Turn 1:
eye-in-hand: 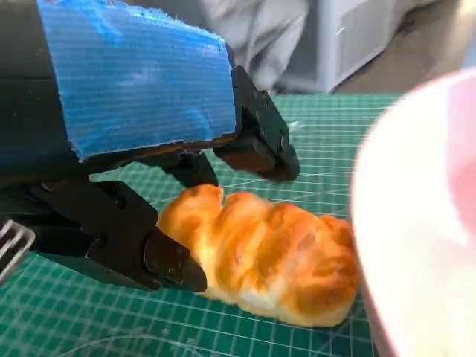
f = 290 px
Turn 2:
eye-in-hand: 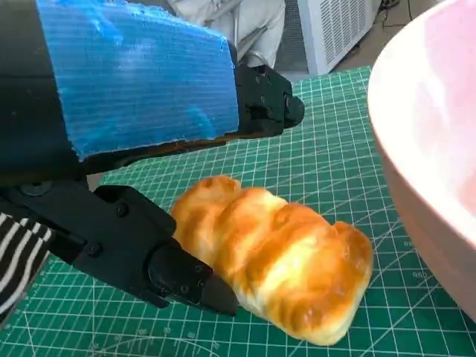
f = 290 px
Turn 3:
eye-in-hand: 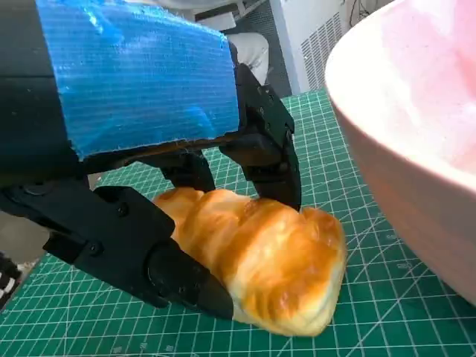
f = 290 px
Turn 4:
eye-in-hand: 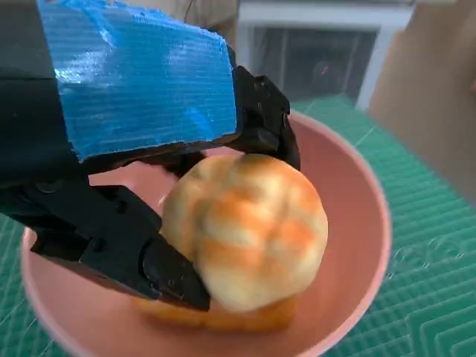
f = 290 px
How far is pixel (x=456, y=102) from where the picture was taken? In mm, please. 1601 mm from the camera.
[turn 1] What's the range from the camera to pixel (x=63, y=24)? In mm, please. The camera is 49 mm from pixel (x=63, y=24).
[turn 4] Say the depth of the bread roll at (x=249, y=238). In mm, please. It's 111 mm away.
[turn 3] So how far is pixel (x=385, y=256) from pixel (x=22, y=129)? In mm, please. 155 mm or so.
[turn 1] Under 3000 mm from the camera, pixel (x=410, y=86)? Yes.
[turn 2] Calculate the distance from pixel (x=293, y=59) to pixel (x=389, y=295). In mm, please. It comes to 1528 mm.
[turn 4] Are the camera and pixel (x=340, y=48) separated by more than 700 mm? Yes.
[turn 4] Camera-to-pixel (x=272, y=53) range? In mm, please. Pixel (x=272, y=53) sits about 1146 mm away.
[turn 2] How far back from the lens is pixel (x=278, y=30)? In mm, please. About 1312 mm from the camera.
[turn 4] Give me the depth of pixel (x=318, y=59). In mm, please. I'd estimate 1125 mm.
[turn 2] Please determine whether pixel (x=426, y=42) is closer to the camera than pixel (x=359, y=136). Yes.
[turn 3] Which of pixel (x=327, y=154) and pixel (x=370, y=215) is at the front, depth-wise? Should be pixel (x=370, y=215).
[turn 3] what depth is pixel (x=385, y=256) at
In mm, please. Around 146 mm.
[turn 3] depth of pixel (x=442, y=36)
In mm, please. Estimated at 143 mm.
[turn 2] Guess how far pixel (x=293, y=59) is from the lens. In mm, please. 1495 mm or so.
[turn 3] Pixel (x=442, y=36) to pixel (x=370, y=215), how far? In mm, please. Somewhere around 98 mm.
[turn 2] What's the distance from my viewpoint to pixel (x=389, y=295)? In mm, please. Roughly 143 mm from the viewpoint.
